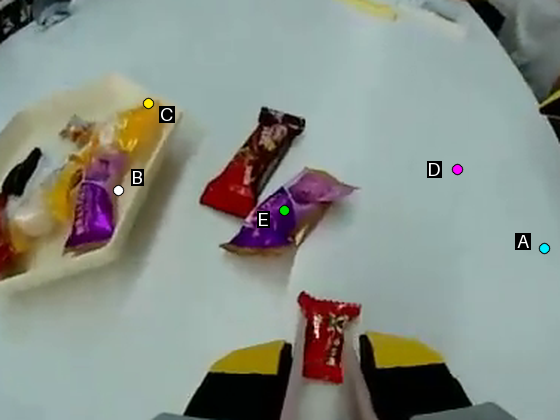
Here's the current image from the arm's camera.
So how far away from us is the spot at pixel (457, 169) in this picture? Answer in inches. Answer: 8.9 inches
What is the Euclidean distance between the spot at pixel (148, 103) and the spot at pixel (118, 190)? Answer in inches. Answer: 2.7 inches
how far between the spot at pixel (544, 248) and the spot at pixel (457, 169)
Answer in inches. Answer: 3.9 inches
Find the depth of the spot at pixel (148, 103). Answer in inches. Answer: 8.4 inches
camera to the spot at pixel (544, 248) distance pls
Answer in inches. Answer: 7.0 inches
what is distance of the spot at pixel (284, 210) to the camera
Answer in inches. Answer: 6.9 inches
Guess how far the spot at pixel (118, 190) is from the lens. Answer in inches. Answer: 7.7 inches
